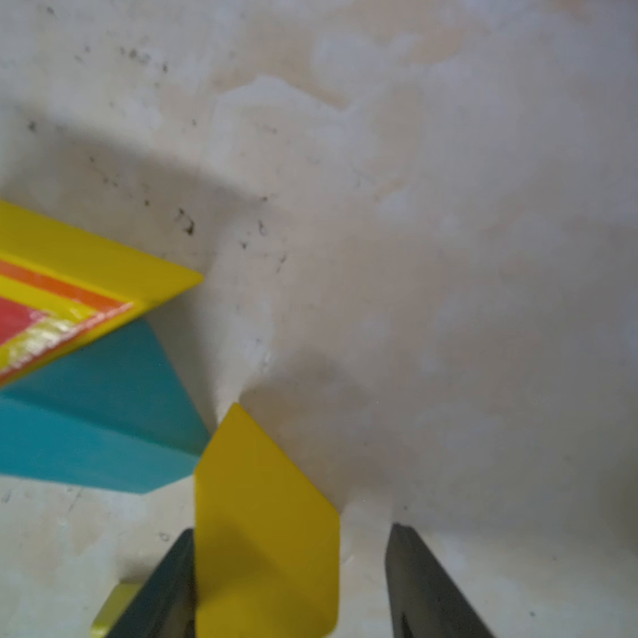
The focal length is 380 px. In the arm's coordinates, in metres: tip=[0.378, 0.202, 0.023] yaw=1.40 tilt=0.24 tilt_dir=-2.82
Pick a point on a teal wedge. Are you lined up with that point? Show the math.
Teal wedge: at (82, 423)
Spot straight below the gripper: (303, 532)
Gap right in the image ~ -0.039 m
Gap up in the image ~ 0.038 m
Image right, in the arm's axes = (cos(yaw), sin(yaw)) = (cos(1.40), sin(1.40)) = (0.170, 0.985)
Image up, in the arm's axes = (-sin(yaw), cos(yaw)) = (-0.985, 0.170)
Move = gap right * image right + gap up * image up = -0.039 * (0.170, 0.985) + 0.038 * (-0.985, 0.170) = (-0.044, -0.032) m
Goal = tip + move = (0.378, 0.202) + (-0.044, -0.032) = (0.334, 0.170) m
Length of the move = sqrt((-0.044)**2 + (-0.032)**2) = 0.054 m
Lined up (within 0.02 m)? 0.054 >= 0.02, so no
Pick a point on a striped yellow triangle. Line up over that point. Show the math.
Striped yellow triangle: at (11, 287)
Spot straight below the gripper: (303, 532)
Gap right in the image ~ -0.049 m
Gap up in the image ~ 0.062 m
Image right, in the arm's axes = (cos(yaw), sin(yaw)) = (cos(1.40), sin(1.40)) = (0.170, 0.985)
Image up, in the arm's axes = (-sin(yaw), cos(yaw)) = (-0.985, 0.170)
Move = gap right * image right + gap up * image up = -0.049 * (0.170, 0.985) + 0.062 * (-0.985, 0.170) = (-0.069, -0.038) m
Goal = tip + move = (0.378, 0.202) + (-0.069, -0.038) = (0.309, 0.164) m
Length of the move = sqrt((-0.069)**2 + (-0.038)**2) = 0.079 m
Already lined up (within 0.02 m)? 0.079 >= 0.02, so no
